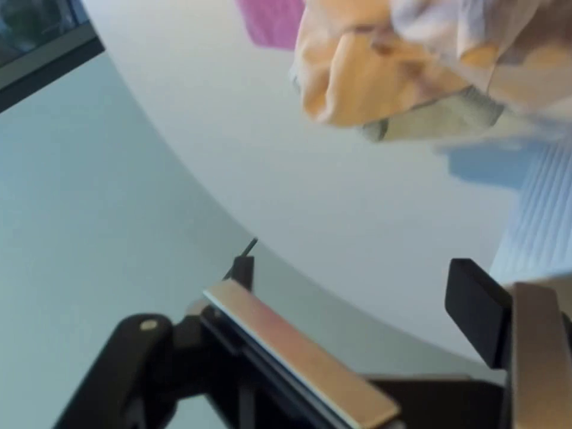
Operator: what is distance of pixel (269, 217) to the camera
(in meters) Use a full sentence.
Robot: As far as I can tell, pixel (269, 217) is 0.564 m from the camera.
Operator: what is distance of pixel (223, 304) to the camera
(in meters) Use a full sentence.
Robot: As far as I can tell, pixel (223, 304) is 0.115 m from the camera.
Operator: what is distance of pixel (496, 260) to the camera
(in meters) Use a full sentence.
Robot: As far as I can tell, pixel (496, 260) is 0.257 m from the camera.
